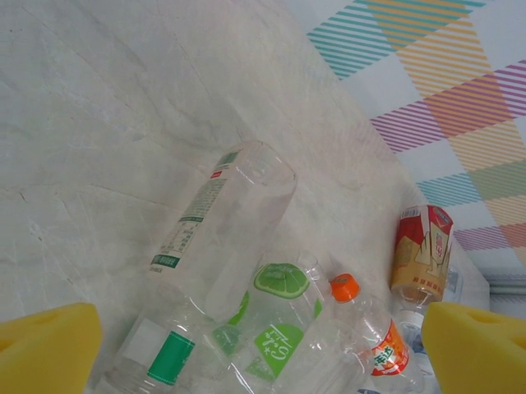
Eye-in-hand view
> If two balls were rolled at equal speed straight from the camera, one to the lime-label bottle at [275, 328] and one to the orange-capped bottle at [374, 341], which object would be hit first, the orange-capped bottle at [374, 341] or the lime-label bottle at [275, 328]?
the lime-label bottle
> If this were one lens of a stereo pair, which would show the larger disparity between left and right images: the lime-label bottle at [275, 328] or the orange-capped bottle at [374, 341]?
the lime-label bottle
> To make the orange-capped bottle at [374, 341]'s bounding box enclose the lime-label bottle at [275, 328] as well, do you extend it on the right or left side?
left
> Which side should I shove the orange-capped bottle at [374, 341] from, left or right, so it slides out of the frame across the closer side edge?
left
